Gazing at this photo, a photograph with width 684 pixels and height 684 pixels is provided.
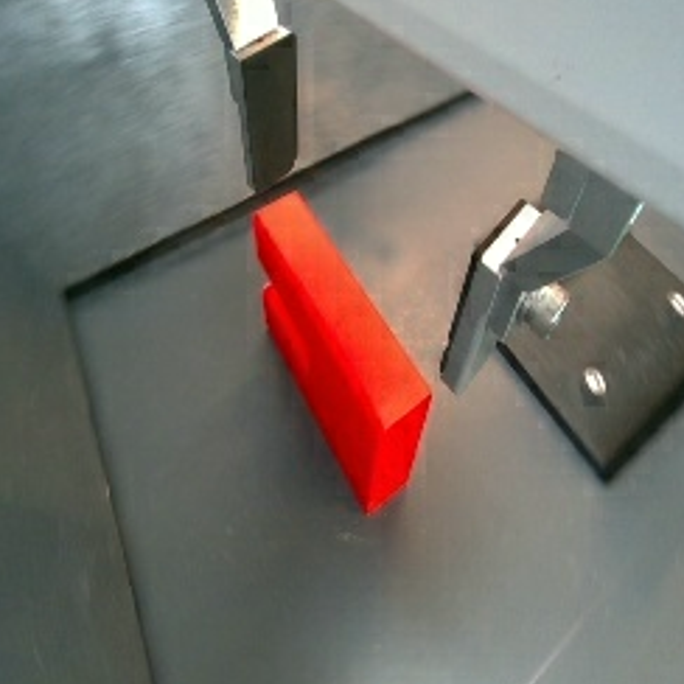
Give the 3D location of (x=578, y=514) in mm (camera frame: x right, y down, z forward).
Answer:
(112, 61, 209)

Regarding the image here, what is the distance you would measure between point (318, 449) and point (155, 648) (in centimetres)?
9.4

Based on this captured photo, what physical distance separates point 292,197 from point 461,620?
0.522 ft

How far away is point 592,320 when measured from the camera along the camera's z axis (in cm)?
25.4

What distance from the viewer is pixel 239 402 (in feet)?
0.750

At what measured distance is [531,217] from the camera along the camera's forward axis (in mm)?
110

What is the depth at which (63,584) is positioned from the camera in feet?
0.518

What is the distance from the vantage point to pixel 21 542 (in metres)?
0.154

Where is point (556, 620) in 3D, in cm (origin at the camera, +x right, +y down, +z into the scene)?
(9.1, 8.8, 18.7)

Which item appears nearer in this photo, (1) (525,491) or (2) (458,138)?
(1) (525,491)

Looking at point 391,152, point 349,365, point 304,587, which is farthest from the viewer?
point 391,152

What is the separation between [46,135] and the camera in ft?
0.785

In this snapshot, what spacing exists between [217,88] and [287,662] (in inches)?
9.74

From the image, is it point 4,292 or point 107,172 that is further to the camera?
point 107,172

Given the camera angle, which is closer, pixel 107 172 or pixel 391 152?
pixel 107 172

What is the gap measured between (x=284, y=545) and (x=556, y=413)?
14.5 cm

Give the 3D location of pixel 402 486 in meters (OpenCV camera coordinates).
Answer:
(0.029, 0.051, 0.209)

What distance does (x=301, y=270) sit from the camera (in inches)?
7.33

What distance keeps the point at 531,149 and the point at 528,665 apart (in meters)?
0.273

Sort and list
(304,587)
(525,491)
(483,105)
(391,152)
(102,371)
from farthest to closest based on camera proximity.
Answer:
(483,105) > (391,152) > (102,371) > (525,491) > (304,587)

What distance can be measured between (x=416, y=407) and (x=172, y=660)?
0.406 feet

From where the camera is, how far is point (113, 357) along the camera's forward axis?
0.782 ft

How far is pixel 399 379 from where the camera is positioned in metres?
0.163
